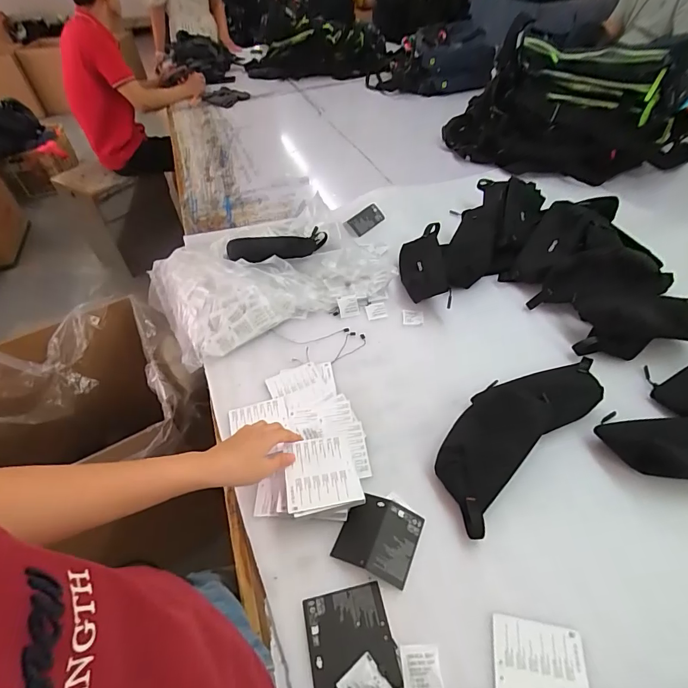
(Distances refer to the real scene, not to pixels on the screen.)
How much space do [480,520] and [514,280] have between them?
528 mm

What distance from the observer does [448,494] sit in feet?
1.769

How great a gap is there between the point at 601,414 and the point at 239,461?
52.8 centimetres

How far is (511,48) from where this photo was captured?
4.120ft

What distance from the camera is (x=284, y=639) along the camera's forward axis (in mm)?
445

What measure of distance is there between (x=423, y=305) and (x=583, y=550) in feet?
1.529

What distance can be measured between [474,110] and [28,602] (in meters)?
1.602

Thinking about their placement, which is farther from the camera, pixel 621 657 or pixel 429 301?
pixel 429 301

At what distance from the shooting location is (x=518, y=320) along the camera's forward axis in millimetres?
776

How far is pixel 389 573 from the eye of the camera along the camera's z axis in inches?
18.90

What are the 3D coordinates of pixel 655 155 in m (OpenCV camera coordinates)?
(0.906, -0.550, 1.192)

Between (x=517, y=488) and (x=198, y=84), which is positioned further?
(x=198, y=84)

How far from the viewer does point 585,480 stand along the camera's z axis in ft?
1.853

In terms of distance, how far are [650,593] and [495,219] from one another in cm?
70.9

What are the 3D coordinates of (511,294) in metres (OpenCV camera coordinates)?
(0.338, -0.099, 0.827)

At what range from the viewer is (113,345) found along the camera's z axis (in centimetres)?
113.5

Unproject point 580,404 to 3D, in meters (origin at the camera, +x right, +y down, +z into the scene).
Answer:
(0.352, 0.090, 0.611)

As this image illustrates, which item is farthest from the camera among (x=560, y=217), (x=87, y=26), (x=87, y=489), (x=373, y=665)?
(x=87, y=26)

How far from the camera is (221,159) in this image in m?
1.457

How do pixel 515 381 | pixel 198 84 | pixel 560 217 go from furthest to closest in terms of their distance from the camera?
pixel 198 84
pixel 560 217
pixel 515 381

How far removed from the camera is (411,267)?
0.871 m

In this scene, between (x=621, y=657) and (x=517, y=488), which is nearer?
(x=621, y=657)

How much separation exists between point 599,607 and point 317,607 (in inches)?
12.59
